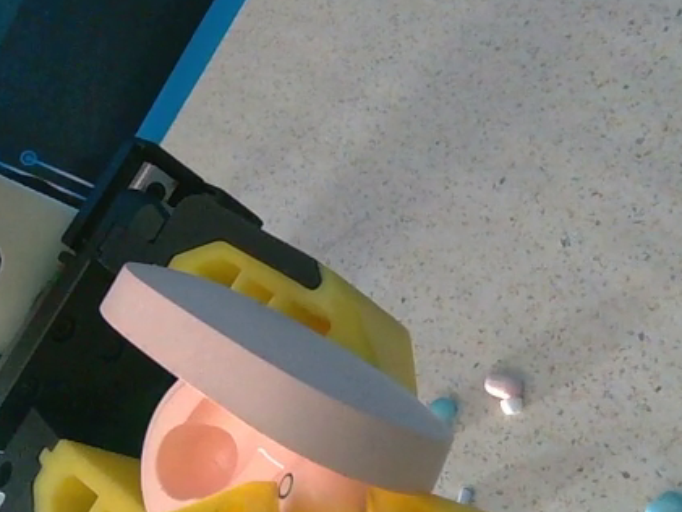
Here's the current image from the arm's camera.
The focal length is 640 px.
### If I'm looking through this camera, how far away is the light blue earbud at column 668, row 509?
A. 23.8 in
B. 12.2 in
B.

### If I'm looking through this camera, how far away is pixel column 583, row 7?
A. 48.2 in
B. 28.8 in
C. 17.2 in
C.

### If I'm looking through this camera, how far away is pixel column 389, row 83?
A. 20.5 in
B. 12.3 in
A.

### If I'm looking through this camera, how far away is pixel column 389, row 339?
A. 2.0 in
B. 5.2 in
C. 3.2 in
B.

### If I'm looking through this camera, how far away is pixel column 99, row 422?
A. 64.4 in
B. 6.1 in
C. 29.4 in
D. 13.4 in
B.

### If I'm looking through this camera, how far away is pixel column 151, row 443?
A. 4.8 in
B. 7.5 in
A.

